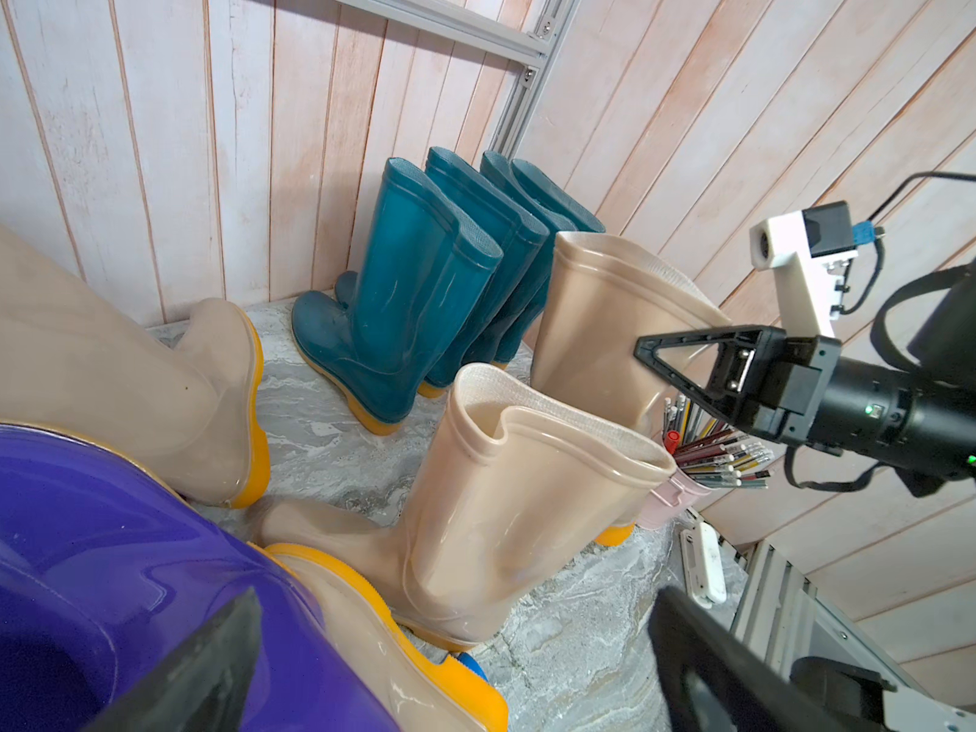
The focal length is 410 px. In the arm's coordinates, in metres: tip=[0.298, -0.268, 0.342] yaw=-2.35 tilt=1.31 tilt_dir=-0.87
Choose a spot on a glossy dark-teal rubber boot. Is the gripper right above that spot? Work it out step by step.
Glossy dark-teal rubber boot: at (374, 344)
Going straight down, the gripper lands at: (358, 719)
Offset right in the picture ≈ -0.026 m, ignoring height (the point only appears right of the landing spot because of the viewpoint)
Offset up in the picture ≈ 0.332 m
Picture right, in the arm's axes = (cos(yaw), sin(yaw)) = (cos(-2.35), sin(-2.35)) = (-0.703, -0.711)
Picture up, in the arm's axes = (-sin(yaw), cos(yaw)) = (0.711, -0.703)
Move = offset right × picture right + offset up × picture up = -0.026 × (-0.703, -0.711) + 0.332 × (0.711, -0.703) = (0.254, -0.215) m
Goal = tip + move = (0.298, -0.268) + (0.254, -0.215) = (0.552, -0.483) m
Length of the move = √(0.254² + (-0.215)²) = 0.333 m
Lined up (within 0.02 m)? 0.333 ≥ 0.02, so no
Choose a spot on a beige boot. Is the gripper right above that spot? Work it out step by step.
Beige boot: at (3, 344)
Going straight down, the gripper lands at: (358, 719)
Offset right in the picture ≈ -0.221 m
Offset up in the picture ≈ 0.140 m
Picture right, in the arm's axes = (cos(yaw), sin(yaw)) = (cos(-2.35), sin(-2.35)) = (-0.703, -0.711)
Picture up, in the arm's axes = (-sin(yaw), cos(yaw)) = (0.711, -0.703)
Move = offset right × picture right + offset up × picture up = -0.221 × (-0.703, -0.711) + 0.140 × (0.711, -0.703) = (0.255, 0.059) m
Goal = tip + move = (0.298, -0.268) + (0.255, 0.059) = (0.553, -0.209) m
Length of the move = √(0.255² + 0.059²) = 0.262 m
Lined up (within 0.02 m)? 0.262 ≥ 0.02, so no
